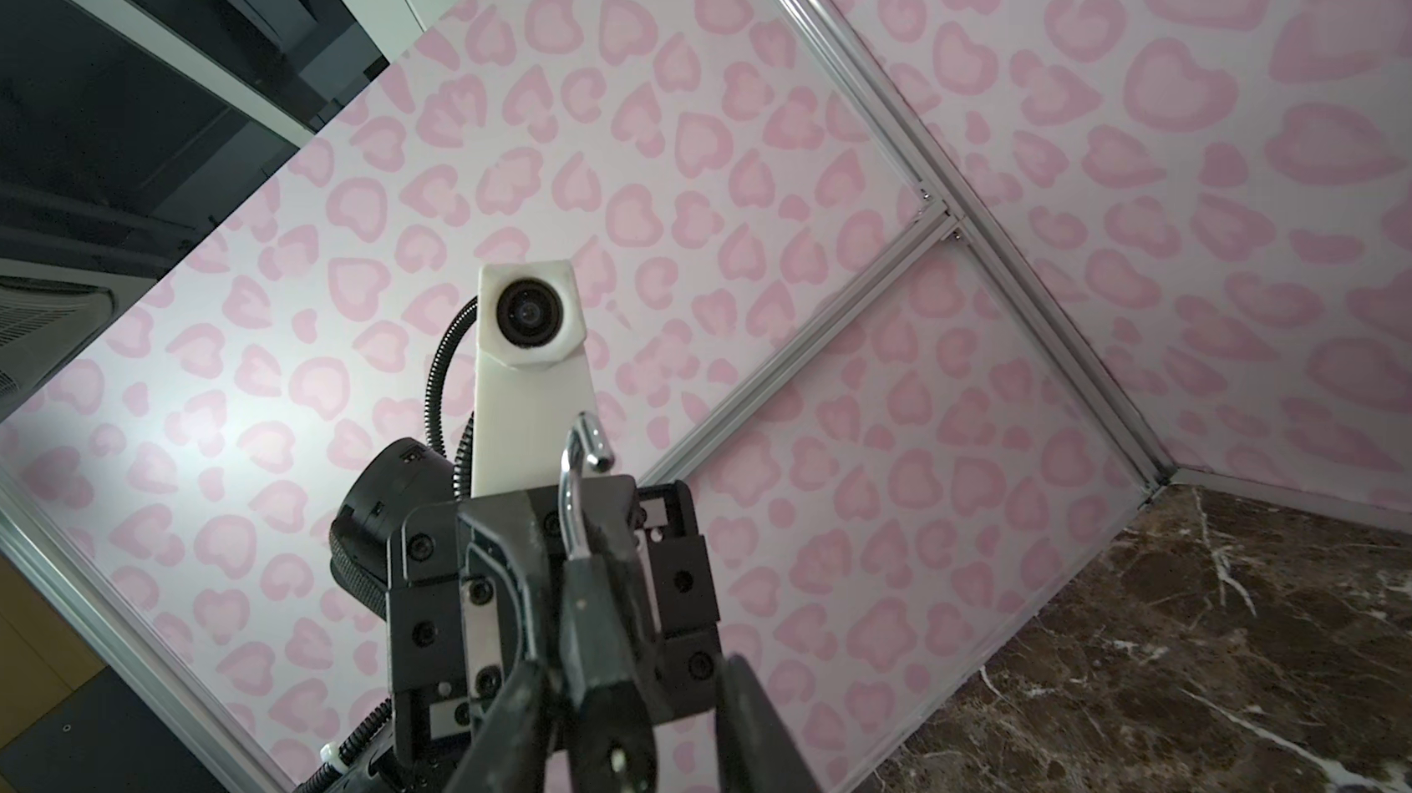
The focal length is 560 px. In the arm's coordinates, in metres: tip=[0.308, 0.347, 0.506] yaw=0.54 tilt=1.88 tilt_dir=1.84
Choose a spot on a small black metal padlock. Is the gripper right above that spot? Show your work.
Small black metal padlock: pixel (605, 672)
Where the gripper would land: (622, 689)
Gap right in the image ≈ 0.005 m, ignoring height (the point only appears left of the landing spot because of the viewpoint)
Gap up in the image ≈ -0.013 m, ignoring height (the point only appears above the landing spot because of the viewpoint)
Image right, in the arm's axes = (cos(yaw), sin(yaw)) = (cos(0.54), sin(0.54)) = (0.858, 0.514)
Image up, in the arm's axes = (-sin(yaw), cos(yaw)) = (-0.514, 0.858)
Move = gap right × image right + gap up × image up = 0.005 × (0.858, 0.514) + (-0.013) × (-0.514, 0.858) = (0.011, -0.009) m
Goal = tip + move = (0.308, 0.347) + (0.011, -0.009) = (0.319, 0.338) m
Distance to move = √(0.011² + (-0.009)²) = 0.014 m
Lined up (within 0.02 m)? 0.014 < 0.02, so yes
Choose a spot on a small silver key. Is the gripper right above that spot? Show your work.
Small silver key: pixel (627, 786)
Where the gripper would land: (622, 689)
Gap right in the image ≈ 0.002 m
Gap up in the image ≈ -0.022 m
Image right, in the arm's axes = (cos(yaw), sin(yaw)) = (cos(0.54), sin(0.54)) = (0.858, 0.514)
Image up, in the arm's axes = (-sin(yaw), cos(yaw)) = (-0.514, 0.858)
Move = gap right × image right + gap up × image up = 0.002 × (0.858, 0.514) + (-0.022) × (-0.514, 0.858) = (0.013, -0.018) m
Goal = tip + move = (0.308, 0.347) + (0.013, -0.018) = (0.321, 0.329) m
Distance to move = √(0.013² + (-0.018)²) = 0.022 m
Lined up (within 0.02 m)? 0.022 ≥ 0.02, so no
